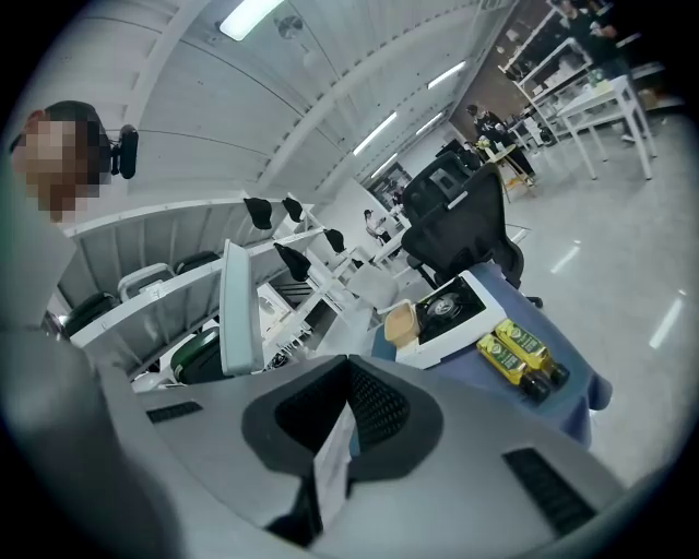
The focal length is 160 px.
The stove near column 449, row 311 is at a depth of 0.46 m.
Going straight from the stove near column 449, row 311 to pixel column 418, row 135 covers 6.06 m.
The range from the camera to pixel column 469, row 228 is 0.61 m.
